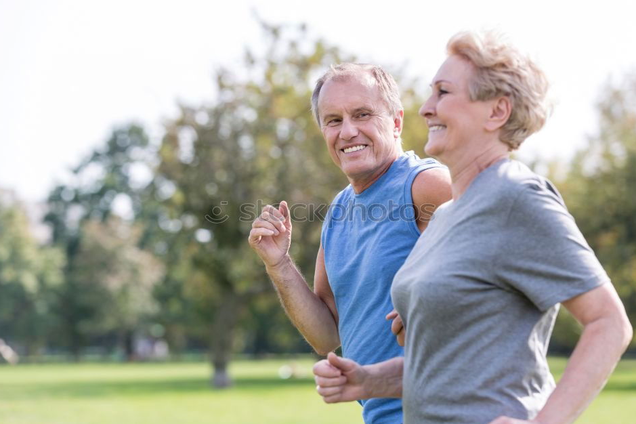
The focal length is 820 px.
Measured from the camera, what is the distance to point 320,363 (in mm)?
2467

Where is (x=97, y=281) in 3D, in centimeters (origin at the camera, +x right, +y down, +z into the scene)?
(-1840, 580, 6891)

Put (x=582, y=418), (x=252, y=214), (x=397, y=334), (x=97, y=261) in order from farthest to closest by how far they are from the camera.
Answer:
(x=97, y=261) → (x=252, y=214) → (x=582, y=418) → (x=397, y=334)

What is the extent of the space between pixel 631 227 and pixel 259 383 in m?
15.6

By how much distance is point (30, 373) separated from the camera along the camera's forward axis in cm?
4499

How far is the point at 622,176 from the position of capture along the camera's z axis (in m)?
29.2

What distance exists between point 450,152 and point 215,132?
2692cm

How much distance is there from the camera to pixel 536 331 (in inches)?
82.6

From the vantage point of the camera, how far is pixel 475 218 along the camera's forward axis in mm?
2100

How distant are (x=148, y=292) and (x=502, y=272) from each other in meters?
69.3

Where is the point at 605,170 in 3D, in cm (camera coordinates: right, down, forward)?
(1055, -153, 3018)

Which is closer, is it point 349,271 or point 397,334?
point 397,334

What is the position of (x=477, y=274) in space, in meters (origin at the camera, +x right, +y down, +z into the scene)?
(0.40, 0.16, 2.06)

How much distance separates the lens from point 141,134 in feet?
259

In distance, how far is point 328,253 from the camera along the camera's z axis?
3206mm

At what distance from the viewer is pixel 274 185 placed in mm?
28507

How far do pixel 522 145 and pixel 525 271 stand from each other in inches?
17.2

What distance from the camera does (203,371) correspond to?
4899 cm

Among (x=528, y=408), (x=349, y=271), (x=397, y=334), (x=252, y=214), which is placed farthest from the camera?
(x=252, y=214)

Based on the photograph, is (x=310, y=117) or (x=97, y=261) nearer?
(x=310, y=117)

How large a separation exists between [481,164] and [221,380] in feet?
95.9

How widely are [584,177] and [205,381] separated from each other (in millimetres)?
17987

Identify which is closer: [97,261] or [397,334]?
[397,334]
